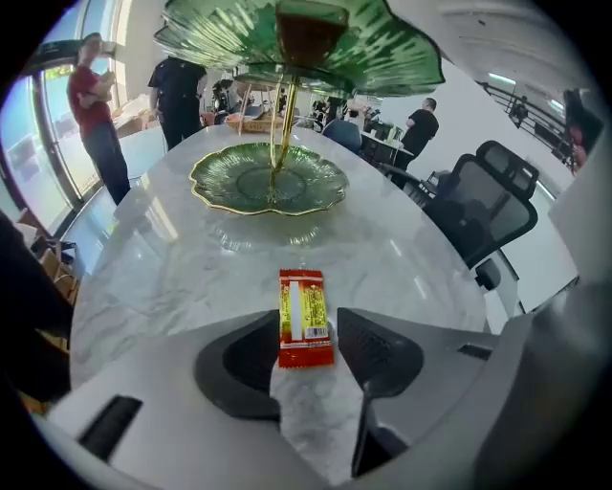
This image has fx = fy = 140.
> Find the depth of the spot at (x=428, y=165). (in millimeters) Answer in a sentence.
The camera sees the spot at (x=428, y=165) at a depth of 2323mm.
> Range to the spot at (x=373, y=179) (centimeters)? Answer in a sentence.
The depth of the spot at (x=373, y=179) is 35.6cm.
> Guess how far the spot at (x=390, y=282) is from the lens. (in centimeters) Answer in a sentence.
The depth of the spot at (x=390, y=282) is 14.9cm.
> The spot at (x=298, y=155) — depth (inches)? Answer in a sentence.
Measured from the camera, the spot at (x=298, y=155) is 10.6in away.
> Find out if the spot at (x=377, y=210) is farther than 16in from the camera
no
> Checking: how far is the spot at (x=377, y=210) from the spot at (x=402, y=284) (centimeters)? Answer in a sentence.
Measured in 3D, the distance from the spot at (x=377, y=210) to the spot at (x=402, y=284) is 14.7cm.
